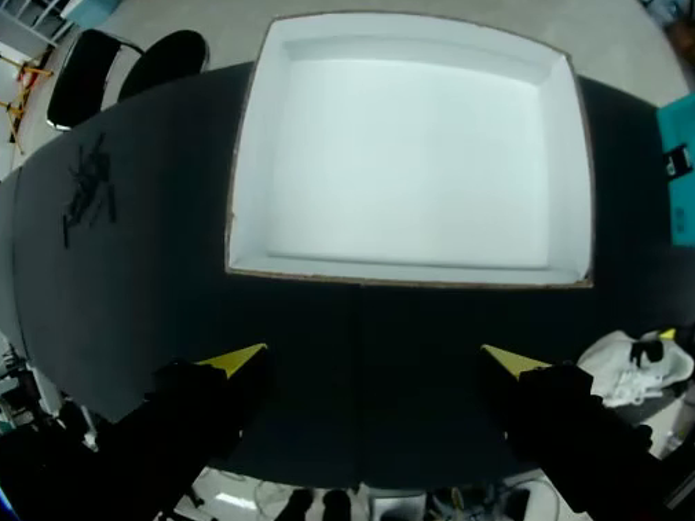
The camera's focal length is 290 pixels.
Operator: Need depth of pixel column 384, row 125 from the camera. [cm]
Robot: approx. 33.5 cm
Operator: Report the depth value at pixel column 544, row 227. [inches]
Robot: approx. 12.6 in
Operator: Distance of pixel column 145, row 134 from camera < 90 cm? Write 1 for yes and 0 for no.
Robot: 1
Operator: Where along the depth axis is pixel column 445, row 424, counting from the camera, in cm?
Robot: approx. 35.1 cm
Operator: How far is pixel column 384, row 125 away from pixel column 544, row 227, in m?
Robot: approx. 0.251 m
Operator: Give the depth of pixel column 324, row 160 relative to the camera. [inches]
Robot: approx. 13.6 in
